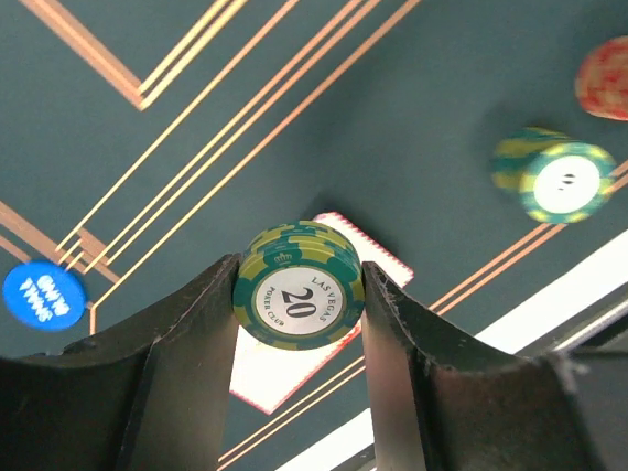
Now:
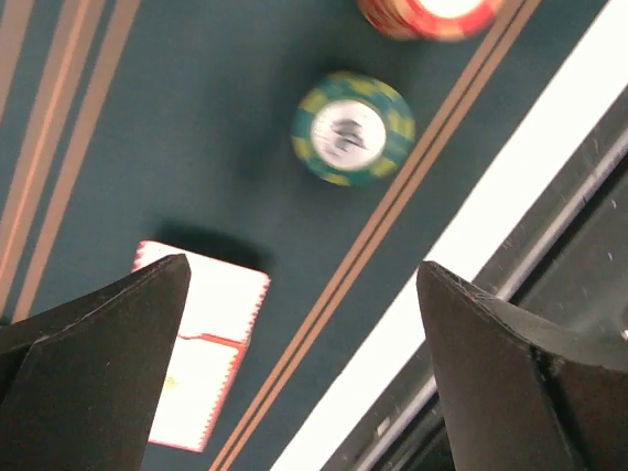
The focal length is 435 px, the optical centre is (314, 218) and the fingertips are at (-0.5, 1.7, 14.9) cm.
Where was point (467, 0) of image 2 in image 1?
out of view
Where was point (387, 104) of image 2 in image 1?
[604, 169]
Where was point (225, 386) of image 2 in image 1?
[319, 365]
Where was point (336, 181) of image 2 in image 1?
[538, 217]
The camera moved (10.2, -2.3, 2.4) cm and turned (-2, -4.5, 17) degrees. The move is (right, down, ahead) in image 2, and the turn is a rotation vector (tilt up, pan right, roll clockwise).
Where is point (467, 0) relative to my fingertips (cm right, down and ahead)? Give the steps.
In image 1: out of view, so can't triangulate
Depth ~ 13.4 cm
Right of the camera = (x - centre x) * depth / focal length = (467 - 314) * 13.4 / 435 = 4.7 cm
Down from the camera = (y - centre y) * depth / focal length = (0 - 218) * 13.4 / 435 = -6.7 cm
From the fingertips = (right, down, depth) - fingertips = (4.7, -6.7, 13.4) - (-0.5, 1.7, 14.9) = (5.2, -8.4, -1.5) cm
Between the fingers? no
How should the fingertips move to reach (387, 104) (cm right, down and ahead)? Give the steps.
In image 1: (604, 169)
Lens distortion: small
Without the rotation = (604, 169) rotated by (2, 4.5, -17) degrees = (627, 57)
Shift in x = 627 - 387 = 240 px
Pixels from centre = 627 - 314 = 313 px
Depth = (focal length * move right - pixels from centre * move ahead) / shift = (435 * 10.2 - 313 * 2.4) / 240 = (4437 - 751.2) / 240 = 3685.8 / 240 = 15.4 cm
Right of the camera = (x - centre x) * depth / focal length = (387 - 314) * 15.4 / 435 = 2.6 cm
Down from the camera = (y - centre y) * depth / focal length = (104 - 218) * 15.4 / 435 = -4.0 cm
From the fingertips = (right, down, depth) - fingertips = (2.6, -4.0, 15.4) - (-0.5, 1.7, 14.9) = (3.1, -5.7, 0.5) cm
Between the fingers? no
